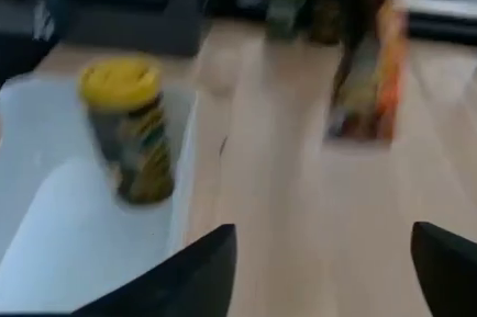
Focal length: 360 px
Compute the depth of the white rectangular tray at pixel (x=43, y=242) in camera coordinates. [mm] 261
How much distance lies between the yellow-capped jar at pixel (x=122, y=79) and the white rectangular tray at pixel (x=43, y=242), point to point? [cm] 13.8
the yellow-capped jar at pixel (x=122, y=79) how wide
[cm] 4.5
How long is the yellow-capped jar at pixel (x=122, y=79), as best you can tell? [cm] 10.9
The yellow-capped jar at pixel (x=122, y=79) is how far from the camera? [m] 0.224
